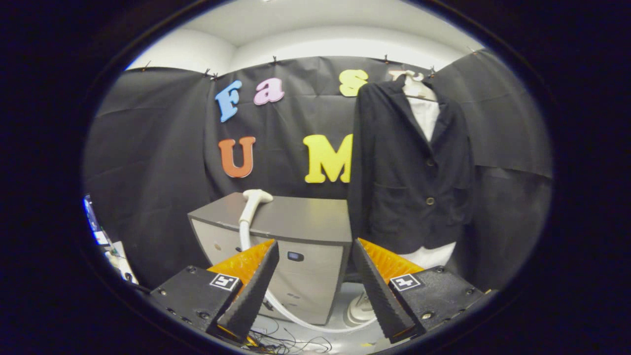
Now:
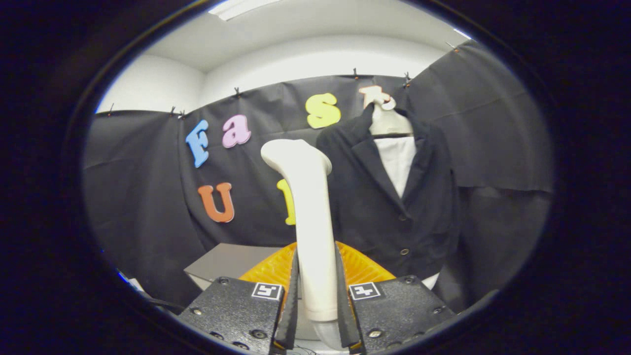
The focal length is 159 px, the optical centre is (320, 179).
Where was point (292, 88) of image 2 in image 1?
[327, 62]
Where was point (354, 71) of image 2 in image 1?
[385, 57]
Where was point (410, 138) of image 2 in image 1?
[434, 103]
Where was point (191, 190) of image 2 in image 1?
[211, 143]
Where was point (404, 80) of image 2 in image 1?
[429, 71]
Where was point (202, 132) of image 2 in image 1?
[234, 90]
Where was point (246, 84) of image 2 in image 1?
[281, 55]
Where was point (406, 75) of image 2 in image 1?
[431, 68]
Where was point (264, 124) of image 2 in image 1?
[298, 87]
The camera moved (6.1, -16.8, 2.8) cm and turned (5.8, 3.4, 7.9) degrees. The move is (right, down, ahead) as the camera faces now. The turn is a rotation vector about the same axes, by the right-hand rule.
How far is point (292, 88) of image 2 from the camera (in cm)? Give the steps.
Same point in image 1: (327, 62)
Lens distortion: too large to triangulate
Depth by eye ≈ 81.5 cm
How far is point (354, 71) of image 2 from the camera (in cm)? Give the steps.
Same point in image 1: (385, 57)
Lens distortion: too large to triangulate
Depth by eye ≈ 81.2 cm
